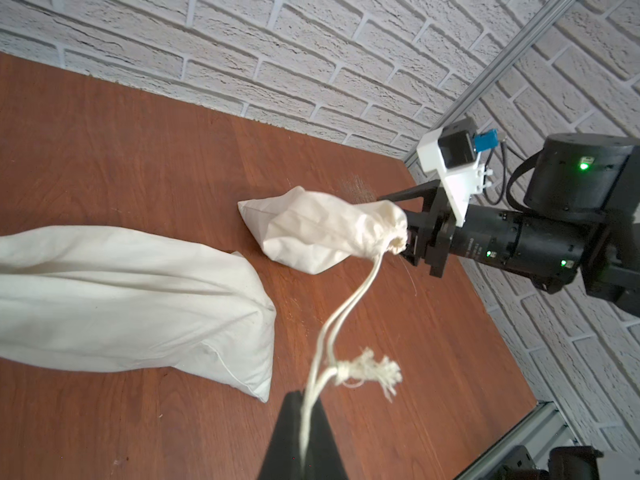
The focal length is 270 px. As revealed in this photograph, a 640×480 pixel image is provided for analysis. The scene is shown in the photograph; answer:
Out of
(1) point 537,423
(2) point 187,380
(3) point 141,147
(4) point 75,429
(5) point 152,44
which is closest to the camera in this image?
(4) point 75,429

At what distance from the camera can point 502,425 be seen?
1.705ft

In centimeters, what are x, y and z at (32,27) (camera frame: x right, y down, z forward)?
(-42.4, -29.4, 37.5)

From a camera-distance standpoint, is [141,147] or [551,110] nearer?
[141,147]

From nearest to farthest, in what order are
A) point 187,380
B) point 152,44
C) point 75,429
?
point 75,429
point 187,380
point 152,44

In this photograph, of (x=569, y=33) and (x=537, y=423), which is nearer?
(x=537, y=423)

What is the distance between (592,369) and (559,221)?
553 millimetres

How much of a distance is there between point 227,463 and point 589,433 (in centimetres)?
77.2

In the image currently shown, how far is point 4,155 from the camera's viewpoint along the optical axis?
0.996 ft

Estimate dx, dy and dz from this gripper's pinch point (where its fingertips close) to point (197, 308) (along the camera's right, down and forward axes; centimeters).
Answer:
(-11.0, 0.7, 15.0)

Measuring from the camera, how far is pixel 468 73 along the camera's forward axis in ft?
2.409

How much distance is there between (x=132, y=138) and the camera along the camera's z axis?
0.408 meters

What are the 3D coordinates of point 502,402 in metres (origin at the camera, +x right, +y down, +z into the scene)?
(0.361, 0.303, 0.552)

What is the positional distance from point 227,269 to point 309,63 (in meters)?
0.475

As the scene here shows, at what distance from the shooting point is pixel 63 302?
19.2 centimetres

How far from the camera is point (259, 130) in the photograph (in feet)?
1.909

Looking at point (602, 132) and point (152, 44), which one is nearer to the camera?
point (152, 44)

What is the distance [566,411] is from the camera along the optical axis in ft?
2.082

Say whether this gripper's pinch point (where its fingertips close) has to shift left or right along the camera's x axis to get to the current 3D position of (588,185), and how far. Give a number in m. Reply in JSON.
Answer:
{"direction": "right", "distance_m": 0.229}

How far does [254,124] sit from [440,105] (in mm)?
539

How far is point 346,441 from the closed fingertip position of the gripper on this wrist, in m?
0.327

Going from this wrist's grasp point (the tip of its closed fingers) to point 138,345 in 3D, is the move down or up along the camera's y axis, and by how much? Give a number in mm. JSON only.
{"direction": "down", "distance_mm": 32}

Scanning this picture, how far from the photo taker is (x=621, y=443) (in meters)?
0.569

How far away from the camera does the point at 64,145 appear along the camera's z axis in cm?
34.8

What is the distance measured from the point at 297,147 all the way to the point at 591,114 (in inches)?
24.73

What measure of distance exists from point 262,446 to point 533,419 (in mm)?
586

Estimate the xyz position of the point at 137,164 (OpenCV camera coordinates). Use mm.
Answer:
(-277, -107, 390)
